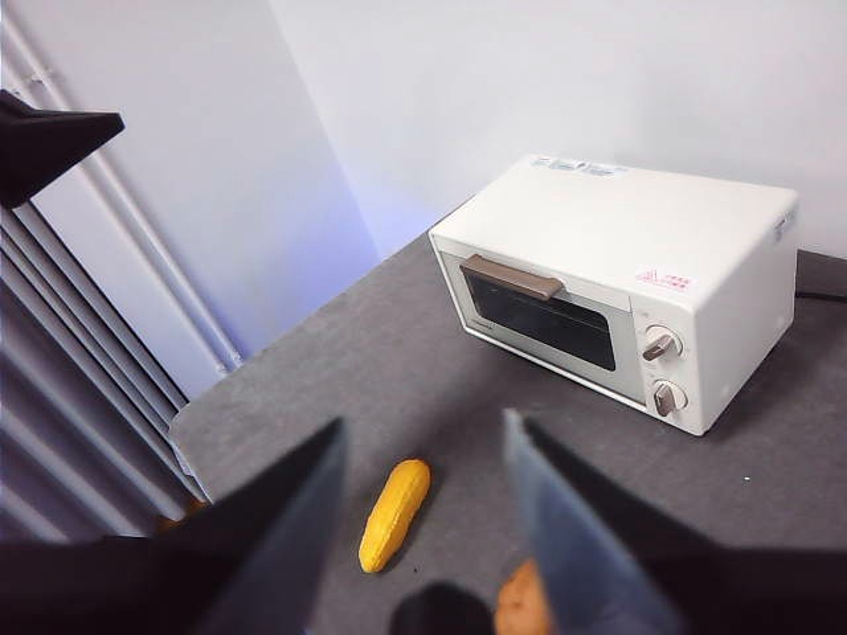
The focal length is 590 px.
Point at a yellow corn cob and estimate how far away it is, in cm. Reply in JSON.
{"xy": [406, 486], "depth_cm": 67.0}
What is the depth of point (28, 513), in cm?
148.2
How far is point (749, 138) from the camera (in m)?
0.770
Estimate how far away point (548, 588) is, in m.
0.108
